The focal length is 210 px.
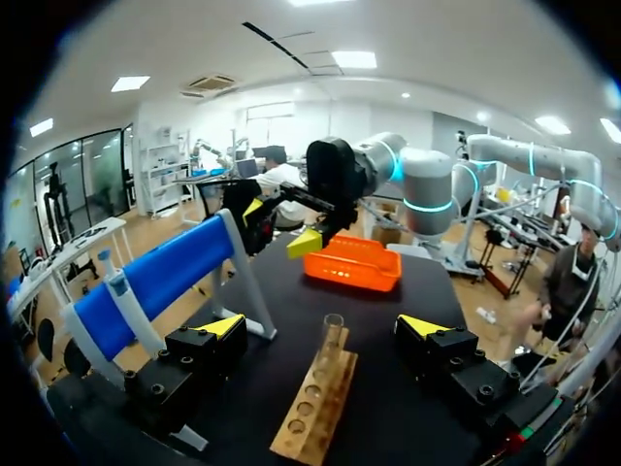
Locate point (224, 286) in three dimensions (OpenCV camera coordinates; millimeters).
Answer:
(-276, 127, 540)

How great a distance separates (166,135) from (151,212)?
5.595 ft

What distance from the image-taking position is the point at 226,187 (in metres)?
1.18

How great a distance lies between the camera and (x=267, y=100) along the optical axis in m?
4.46

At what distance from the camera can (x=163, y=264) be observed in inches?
7.76

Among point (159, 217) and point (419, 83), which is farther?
point (159, 217)

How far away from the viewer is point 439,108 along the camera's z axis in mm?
3478

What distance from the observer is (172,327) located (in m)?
1.16

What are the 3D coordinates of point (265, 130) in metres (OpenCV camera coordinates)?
(-1.626, -3.324, 5.302)

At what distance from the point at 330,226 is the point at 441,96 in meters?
4.37

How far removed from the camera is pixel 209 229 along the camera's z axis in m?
0.27

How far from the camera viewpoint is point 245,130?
210.64 inches

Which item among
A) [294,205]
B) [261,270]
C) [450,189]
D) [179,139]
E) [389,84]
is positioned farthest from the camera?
[179,139]

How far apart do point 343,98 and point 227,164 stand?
364.2 cm

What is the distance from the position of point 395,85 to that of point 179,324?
4583 mm

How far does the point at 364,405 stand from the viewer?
27.2 cm

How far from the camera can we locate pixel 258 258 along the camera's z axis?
0.69 m

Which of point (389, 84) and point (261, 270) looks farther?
point (389, 84)

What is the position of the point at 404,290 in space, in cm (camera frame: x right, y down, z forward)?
(25.2, 14.4, 57.3)

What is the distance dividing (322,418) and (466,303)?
1962mm

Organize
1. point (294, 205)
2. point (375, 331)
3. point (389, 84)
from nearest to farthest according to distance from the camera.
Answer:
point (375, 331), point (294, 205), point (389, 84)

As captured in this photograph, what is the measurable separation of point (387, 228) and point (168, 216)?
389.2 centimetres

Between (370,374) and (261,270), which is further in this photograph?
(261,270)
